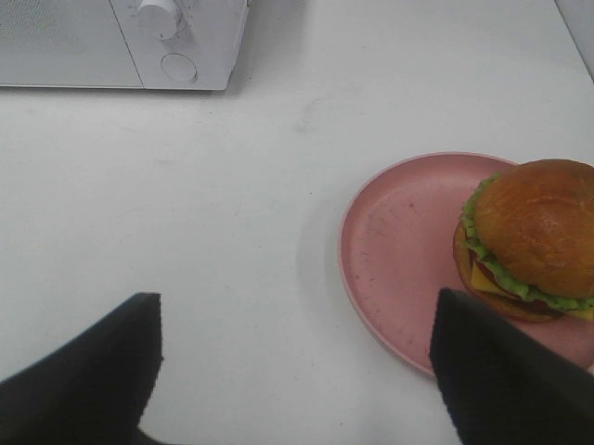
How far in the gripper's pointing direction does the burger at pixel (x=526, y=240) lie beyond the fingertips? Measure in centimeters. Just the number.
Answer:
16.8
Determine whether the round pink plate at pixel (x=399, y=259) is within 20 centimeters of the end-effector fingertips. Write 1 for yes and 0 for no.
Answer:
0
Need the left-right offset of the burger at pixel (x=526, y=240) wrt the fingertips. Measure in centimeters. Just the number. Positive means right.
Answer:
15.1
